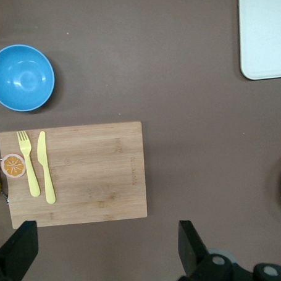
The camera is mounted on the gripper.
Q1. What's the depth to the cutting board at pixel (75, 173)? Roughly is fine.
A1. about 56 cm

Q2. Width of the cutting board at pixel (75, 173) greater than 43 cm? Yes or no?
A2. no

